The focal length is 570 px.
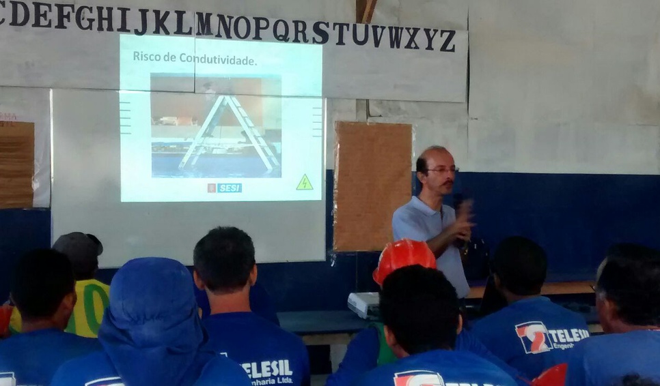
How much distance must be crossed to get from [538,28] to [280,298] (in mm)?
2738

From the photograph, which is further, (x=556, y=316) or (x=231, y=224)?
(x=231, y=224)

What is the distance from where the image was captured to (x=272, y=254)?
379cm

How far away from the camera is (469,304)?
154 inches

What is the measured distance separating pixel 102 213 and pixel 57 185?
309 millimetres

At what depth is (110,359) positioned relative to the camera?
1.13 meters

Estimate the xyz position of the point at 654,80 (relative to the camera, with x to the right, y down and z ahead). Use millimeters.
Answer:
(2544, -880, 4484)

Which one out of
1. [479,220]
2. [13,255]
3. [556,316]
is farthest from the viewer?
[479,220]

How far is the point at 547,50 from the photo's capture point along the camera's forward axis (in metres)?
4.29

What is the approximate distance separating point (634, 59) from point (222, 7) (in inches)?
124

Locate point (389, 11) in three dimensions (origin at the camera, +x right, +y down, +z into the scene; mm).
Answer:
(418, -1270, 4008)

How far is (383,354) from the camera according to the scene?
1.50m

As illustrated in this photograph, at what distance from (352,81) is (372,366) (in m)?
2.67

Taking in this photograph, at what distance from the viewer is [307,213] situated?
12.6ft

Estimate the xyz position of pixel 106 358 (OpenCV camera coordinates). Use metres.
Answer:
(-0.44, 0.33, 1.13)

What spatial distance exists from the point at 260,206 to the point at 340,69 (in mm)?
1066

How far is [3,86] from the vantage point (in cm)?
334

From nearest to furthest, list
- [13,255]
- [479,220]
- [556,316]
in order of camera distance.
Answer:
[556,316], [13,255], [479,220]

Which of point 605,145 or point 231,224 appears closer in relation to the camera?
point 231,224

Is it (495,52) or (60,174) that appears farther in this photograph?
(495,52)

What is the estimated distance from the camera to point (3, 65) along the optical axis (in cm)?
333

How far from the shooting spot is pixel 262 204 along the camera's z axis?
3756mm

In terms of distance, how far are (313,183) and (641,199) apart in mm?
2616
